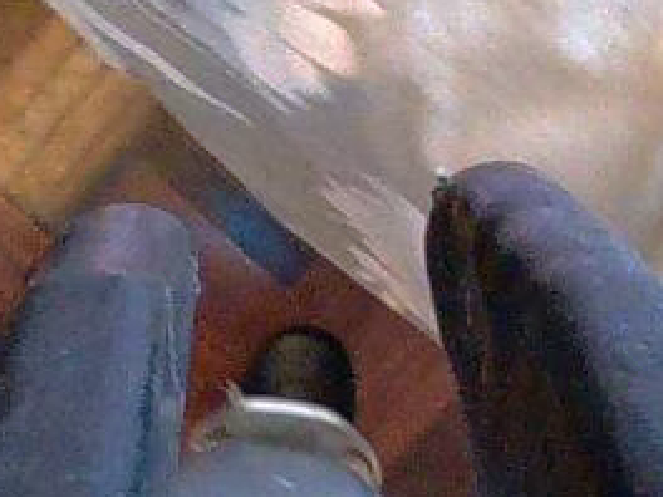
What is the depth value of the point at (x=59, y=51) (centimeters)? Its depth is about 62.6 cm.
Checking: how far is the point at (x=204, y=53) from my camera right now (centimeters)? Roughly 26.9 cm from the viewpoint.
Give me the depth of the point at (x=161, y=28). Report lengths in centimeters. Roughly 27.2 cm from the viewpoint.
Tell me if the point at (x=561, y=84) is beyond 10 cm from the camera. yes
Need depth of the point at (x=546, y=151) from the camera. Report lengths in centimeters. Approximately 22.1 cm.
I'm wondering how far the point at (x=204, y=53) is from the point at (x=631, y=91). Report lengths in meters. About 0.116 m apart.
